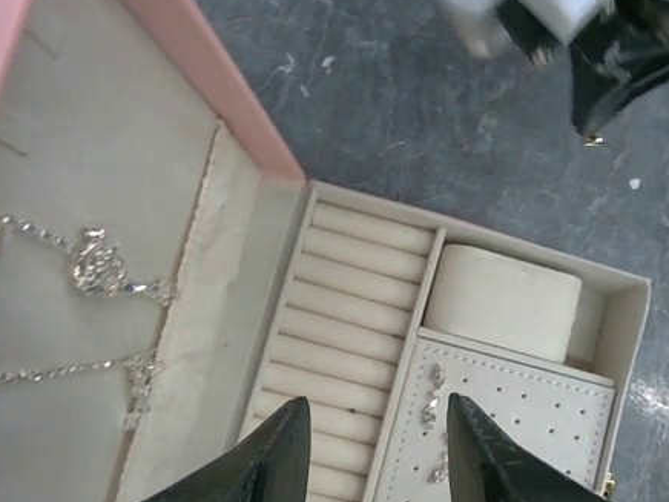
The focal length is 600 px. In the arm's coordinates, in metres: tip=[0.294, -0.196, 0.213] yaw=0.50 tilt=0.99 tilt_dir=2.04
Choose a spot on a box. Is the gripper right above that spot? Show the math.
Box: pixel (75, 100)
Where the gripper would land: (370, 408)
Offset right in the picture ≈ -0.075 m
Offset up in the picture ≈ 0.078 m
Picture right, in the arm's axes = (cos(yaw), sin(yaw)) = (cos(0.50), sin(0.50)) = (0.878, 0.479)
Picture up, in the arm's axes = (-sin(yaw), cos(yaw)) = (-0.479, 0.878)
Move = offset right × picture right + offset up × picture up = -0.075 × (0.878, 0.479) + 0.078 × (-0.479, 0.878) = (-0.103, 0.033) m
New position = tip + move = (0.294, -0.196) + (-0.103, 0.033) = (0.191, -0.163) m
Length of the move = √((-0.103)² + 0.033²) = 0.108 m
Lined up (within 0.02 m)? 0.108 ≥ 0.02, so no
